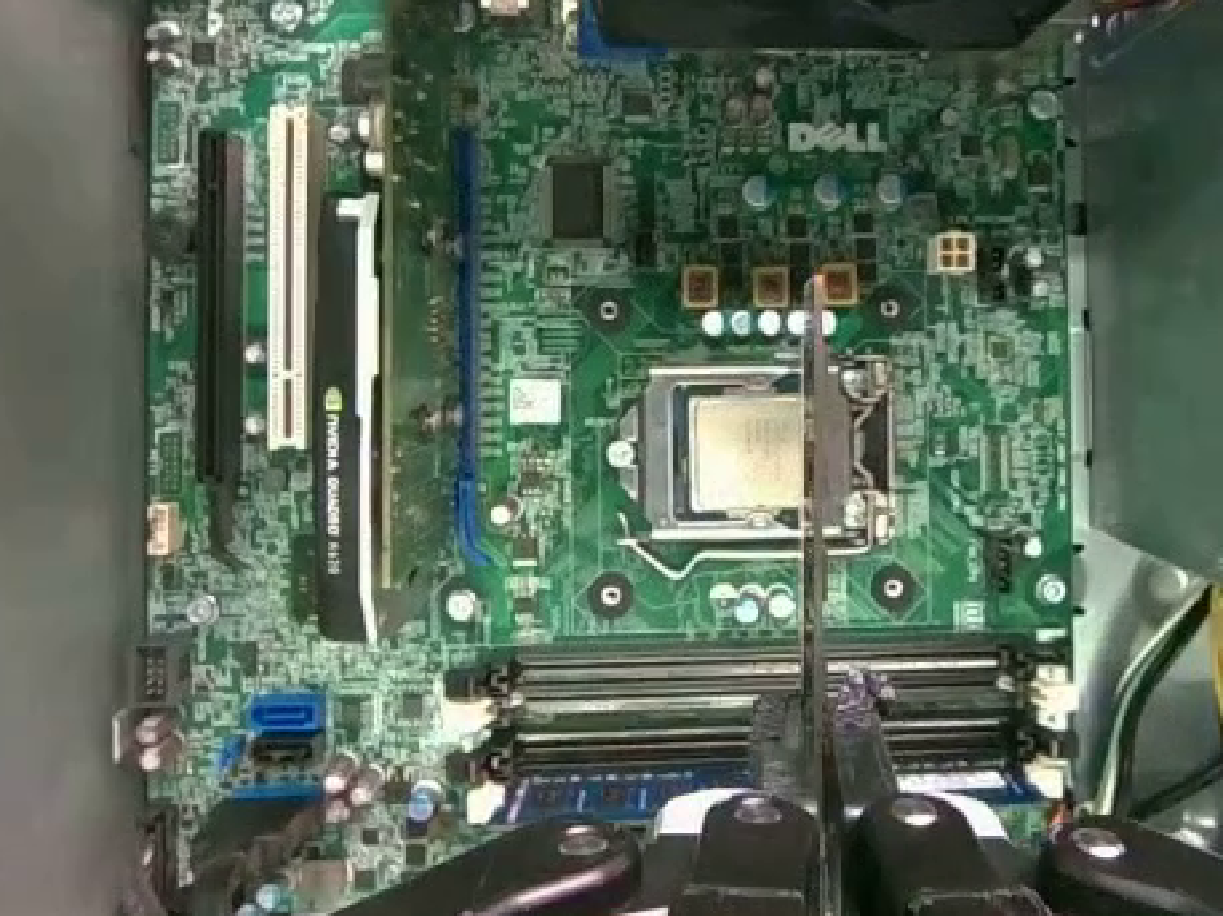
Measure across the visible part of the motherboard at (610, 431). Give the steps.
Real size ≈ 24.4 cm
Edge pixels: (149, 413), (1067, 449)
Apparent size = √((1067 − 149)² + (449 − 413)²) = 919 px
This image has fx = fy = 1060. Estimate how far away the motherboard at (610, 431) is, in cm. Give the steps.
Distance from the camera = focal length × real size / apparent size = 1060 × 24.4 / 919 = 28.1 cm
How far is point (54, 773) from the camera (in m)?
0.238
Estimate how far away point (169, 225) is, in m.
0.269
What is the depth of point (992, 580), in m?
0.287
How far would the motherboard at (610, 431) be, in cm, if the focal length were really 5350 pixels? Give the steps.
Distance from the camera = focal length × real size / apparent size = 5350 × 24.4 / 919 = 142.0 cm
